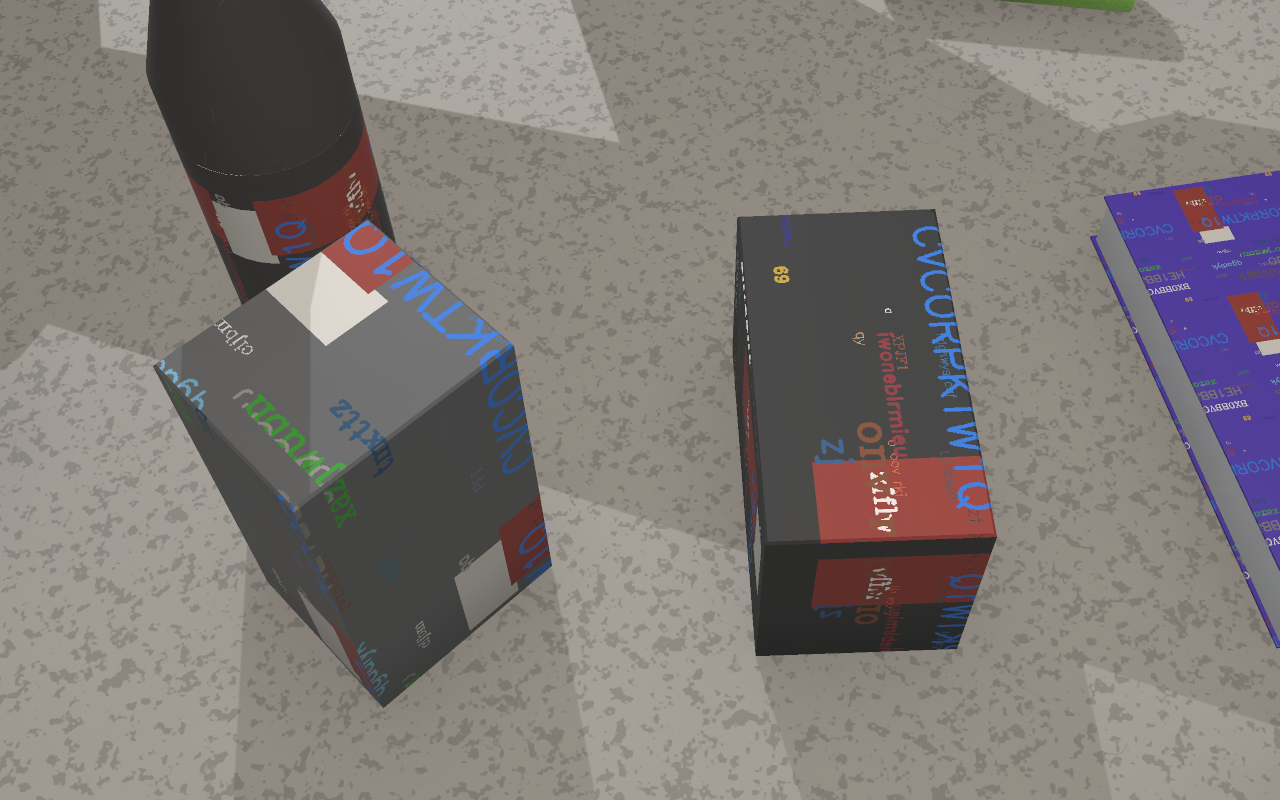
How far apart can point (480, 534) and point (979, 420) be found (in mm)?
193

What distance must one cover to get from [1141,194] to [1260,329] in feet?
0.235

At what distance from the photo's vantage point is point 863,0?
0.650 meters

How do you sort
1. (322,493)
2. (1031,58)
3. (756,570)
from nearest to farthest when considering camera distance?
(322,493) < (756,570) < (1031,58)

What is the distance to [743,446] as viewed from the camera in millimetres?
492

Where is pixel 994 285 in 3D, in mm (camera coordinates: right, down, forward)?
(137, -44, 555)

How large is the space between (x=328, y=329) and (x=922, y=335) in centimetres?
18.2

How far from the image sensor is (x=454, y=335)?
1.274ft

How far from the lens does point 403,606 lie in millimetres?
432

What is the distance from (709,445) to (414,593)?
0.134 meters

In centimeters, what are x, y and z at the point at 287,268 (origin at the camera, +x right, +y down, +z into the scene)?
(-11.8, -4.4, 47.9)

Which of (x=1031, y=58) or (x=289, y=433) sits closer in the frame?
(x=289, y=433)

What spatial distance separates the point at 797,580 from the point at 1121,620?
0.124m

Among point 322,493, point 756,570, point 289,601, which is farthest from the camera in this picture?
point 289,601

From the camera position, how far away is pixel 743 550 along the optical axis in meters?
0.493

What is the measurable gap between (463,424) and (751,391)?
0.096 m

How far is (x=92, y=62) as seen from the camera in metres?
0.643

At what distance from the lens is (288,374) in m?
0.383

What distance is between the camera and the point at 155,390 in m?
0.539

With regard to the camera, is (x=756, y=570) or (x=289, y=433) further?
(x=756, y=570)

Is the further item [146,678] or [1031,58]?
[1031,58]

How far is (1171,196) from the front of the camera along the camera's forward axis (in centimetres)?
54.6

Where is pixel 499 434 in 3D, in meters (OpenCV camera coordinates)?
(-0.040, 0.010, 0.410)
